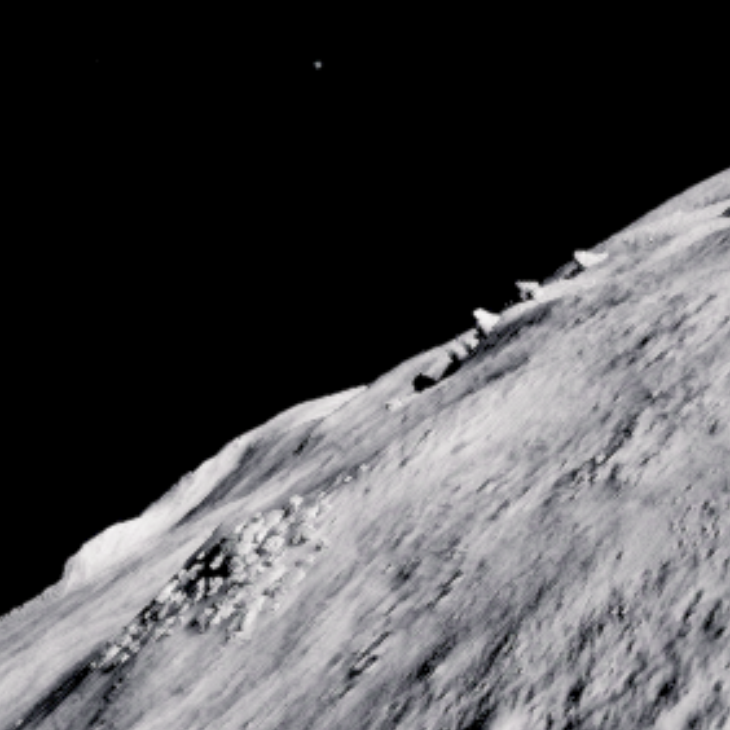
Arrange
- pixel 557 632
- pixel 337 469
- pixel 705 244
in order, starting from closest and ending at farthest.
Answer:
1. pixel 557 632
2. pixel 337 469
3. pixel 705 244

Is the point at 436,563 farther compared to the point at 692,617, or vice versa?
the point at 436,563

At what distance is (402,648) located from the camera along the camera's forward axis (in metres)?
24.1

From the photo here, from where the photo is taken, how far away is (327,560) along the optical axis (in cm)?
3447

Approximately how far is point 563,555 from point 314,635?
9484mm

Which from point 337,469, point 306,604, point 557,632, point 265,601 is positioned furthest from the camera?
point 337,469

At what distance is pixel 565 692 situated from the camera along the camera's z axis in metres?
17.8

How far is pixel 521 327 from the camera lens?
235 ft

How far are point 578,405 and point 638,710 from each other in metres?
19.9

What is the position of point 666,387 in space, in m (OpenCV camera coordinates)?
(10.70, 0.77, 31.52)

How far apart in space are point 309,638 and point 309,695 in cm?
395

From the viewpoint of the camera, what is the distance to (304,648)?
2807 centimetres

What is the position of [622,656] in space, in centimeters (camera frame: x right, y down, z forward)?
(513, 595, 1792)

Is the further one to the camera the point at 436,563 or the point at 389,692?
the point at 436,563

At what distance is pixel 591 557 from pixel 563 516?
3.46 metres

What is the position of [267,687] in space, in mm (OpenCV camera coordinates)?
(-3294, 10393, 26961)

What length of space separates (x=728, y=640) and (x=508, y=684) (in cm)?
494

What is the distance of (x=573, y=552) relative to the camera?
77.4 feet

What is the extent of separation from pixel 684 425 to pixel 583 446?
13.6 feet

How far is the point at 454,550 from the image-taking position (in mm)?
28512

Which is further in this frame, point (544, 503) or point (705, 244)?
point (705, 244)

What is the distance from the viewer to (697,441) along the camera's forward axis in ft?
84.1

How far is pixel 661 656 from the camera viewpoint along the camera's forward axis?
1722cm
